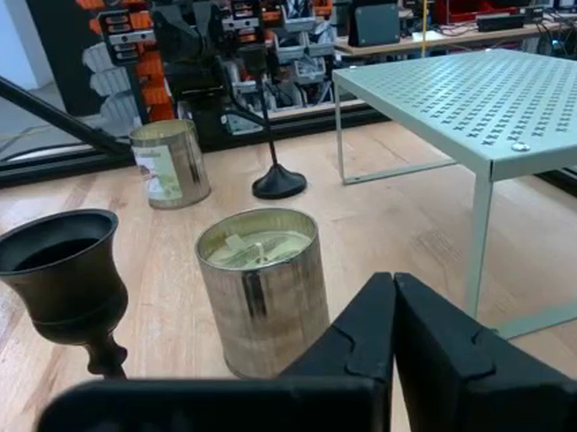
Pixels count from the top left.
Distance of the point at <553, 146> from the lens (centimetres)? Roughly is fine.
Estimated at 21cm.
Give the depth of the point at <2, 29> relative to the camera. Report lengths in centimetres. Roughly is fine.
Its depth is about 376cm.
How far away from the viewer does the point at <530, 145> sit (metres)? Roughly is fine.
I'd estimate 0.21m.
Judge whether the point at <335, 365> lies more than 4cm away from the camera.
Yes.
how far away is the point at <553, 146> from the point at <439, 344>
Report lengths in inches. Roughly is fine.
Best guess: 7in.
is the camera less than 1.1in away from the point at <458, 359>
No.
